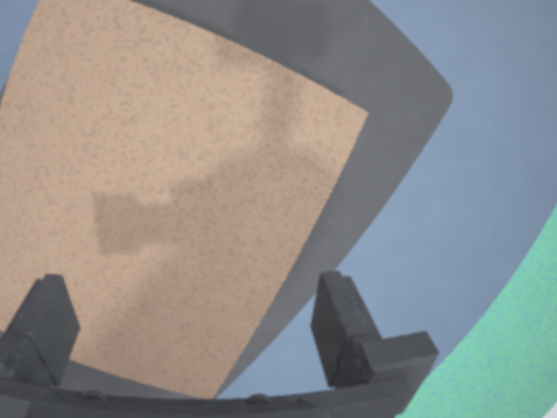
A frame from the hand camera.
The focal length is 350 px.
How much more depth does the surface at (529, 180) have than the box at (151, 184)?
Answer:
Roughly 19.2cm.
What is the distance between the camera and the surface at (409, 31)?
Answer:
Roughly 25.9cm.
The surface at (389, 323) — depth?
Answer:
Roughly 35.8cm.
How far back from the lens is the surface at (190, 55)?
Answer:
Roughly 14.7cm.
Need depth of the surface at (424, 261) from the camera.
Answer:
Roughly 34.0cm.
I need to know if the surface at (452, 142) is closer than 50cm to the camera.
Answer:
Yes.
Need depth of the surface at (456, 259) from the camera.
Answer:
Roughly 35.4cm.
